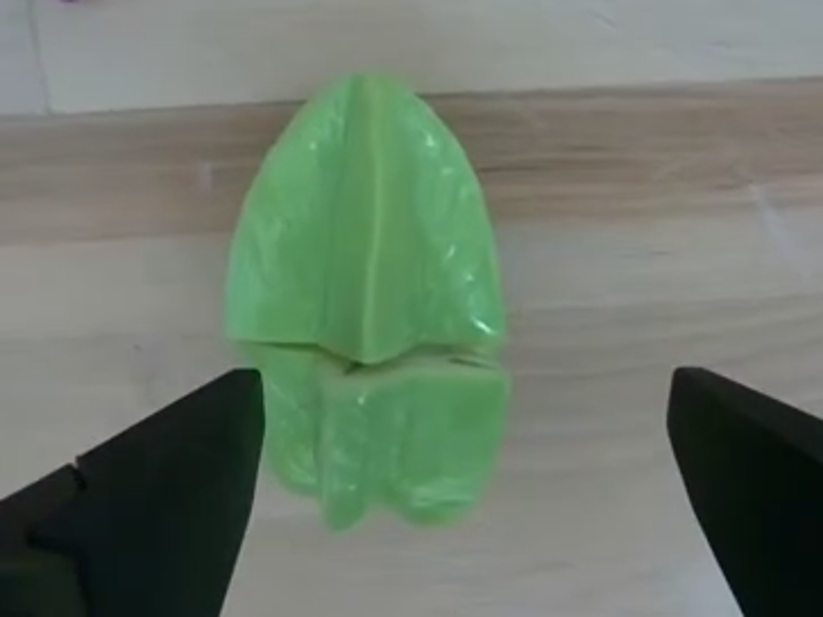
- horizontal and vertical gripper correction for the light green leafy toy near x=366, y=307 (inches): 0.6 to the left, then 0.5 up
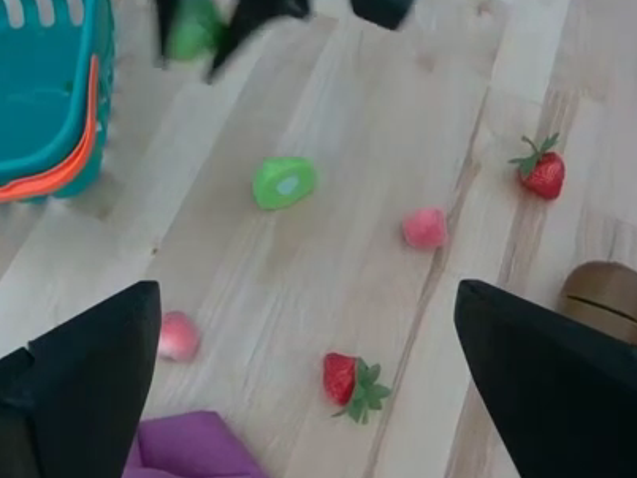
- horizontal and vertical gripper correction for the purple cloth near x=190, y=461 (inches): 2.2 to the left, then 7.3 down
